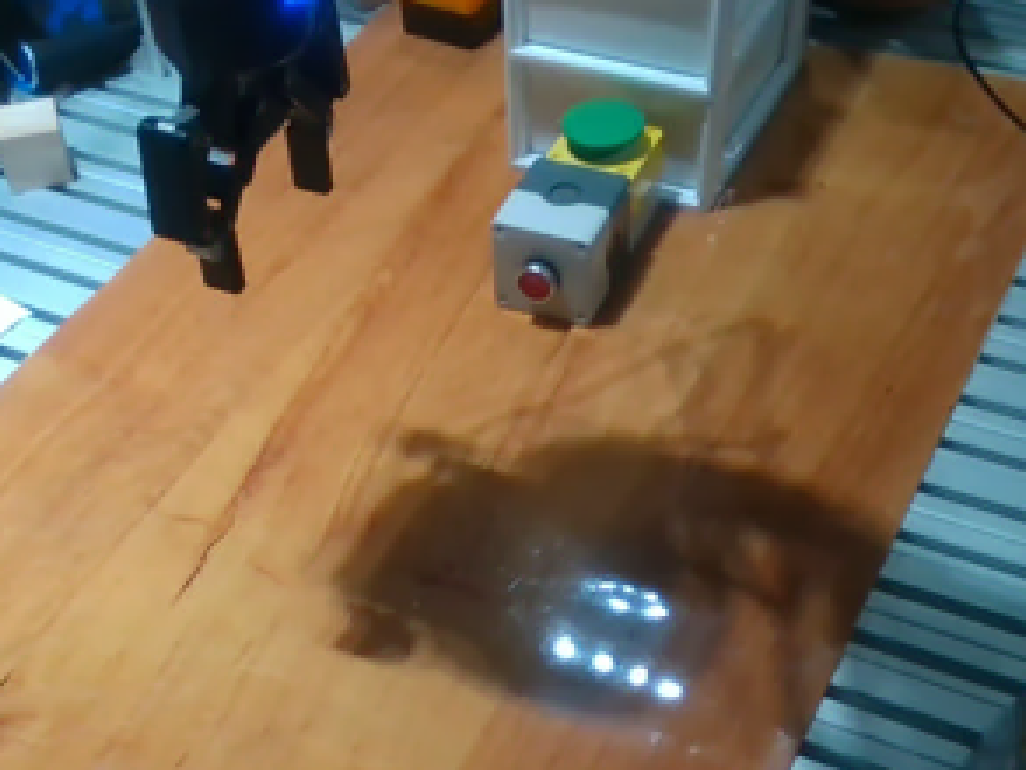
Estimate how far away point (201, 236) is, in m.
0.755
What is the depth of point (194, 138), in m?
0.724
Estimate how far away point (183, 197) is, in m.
0.740
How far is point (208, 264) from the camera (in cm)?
78.9
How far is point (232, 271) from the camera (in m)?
0.796
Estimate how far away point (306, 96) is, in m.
0.794
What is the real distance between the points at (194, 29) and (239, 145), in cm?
6.3
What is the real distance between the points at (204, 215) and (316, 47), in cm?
12.4
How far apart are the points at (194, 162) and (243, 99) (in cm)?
4.6
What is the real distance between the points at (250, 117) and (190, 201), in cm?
5.3
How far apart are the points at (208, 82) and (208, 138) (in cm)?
3.9
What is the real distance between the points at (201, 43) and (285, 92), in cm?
6.7
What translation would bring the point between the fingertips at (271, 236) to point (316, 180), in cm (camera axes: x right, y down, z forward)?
2.2, -3.4, 1.8
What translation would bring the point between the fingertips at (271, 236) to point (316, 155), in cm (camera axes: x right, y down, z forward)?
2.3, -4.3, 0.5
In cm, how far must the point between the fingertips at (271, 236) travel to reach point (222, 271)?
5.6
